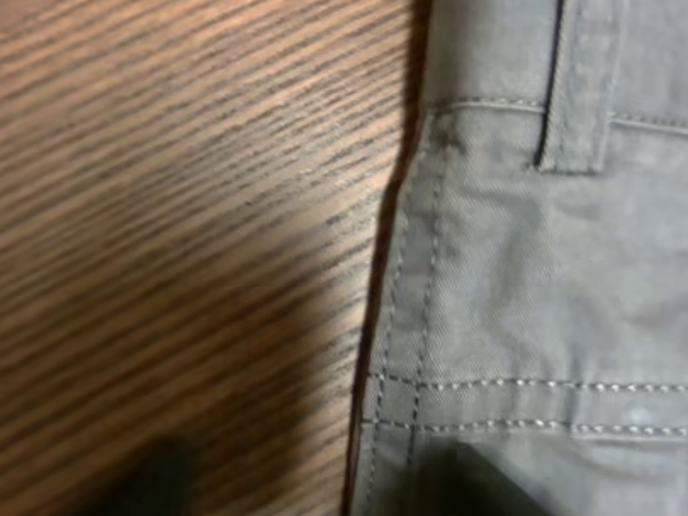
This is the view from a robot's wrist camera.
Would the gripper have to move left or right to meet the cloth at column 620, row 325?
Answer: Right
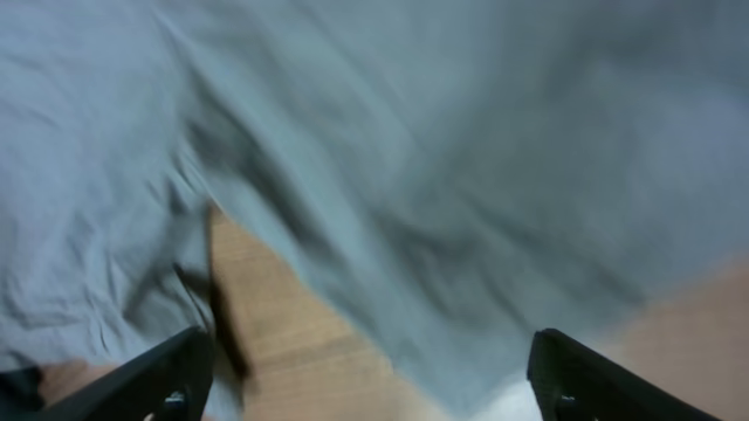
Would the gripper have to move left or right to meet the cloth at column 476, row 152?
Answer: Right
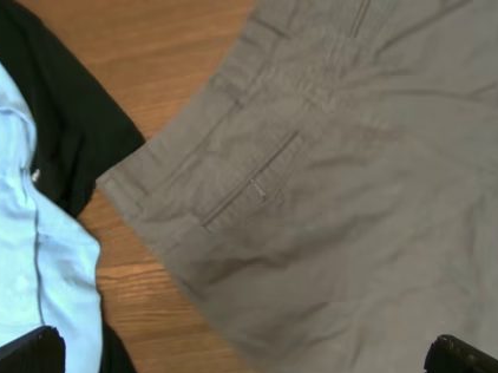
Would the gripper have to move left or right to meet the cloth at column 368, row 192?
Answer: Right
